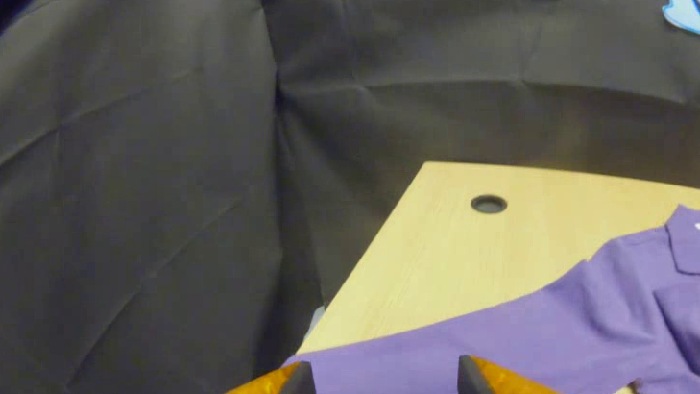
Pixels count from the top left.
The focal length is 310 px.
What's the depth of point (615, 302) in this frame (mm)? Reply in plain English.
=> Point (615, 302) has a depth from the camera of 209 mm.
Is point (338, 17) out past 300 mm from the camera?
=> Yep.
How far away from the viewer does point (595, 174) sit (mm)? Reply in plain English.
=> Measured from the camera, point (595, 174) is 481 mm away.
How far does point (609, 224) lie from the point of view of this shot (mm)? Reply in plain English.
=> Measured from the camera, point (609, 224) is 345 mm away.
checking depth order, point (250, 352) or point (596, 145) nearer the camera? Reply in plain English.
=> Comparing point (250, 352) and point (596, 145), the smaller distance from the camera belongs to point (596, 145).
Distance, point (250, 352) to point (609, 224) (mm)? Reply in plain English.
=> Measured in 3D, the distance from point (250, 352) to point (609, 224) is 911 mm.
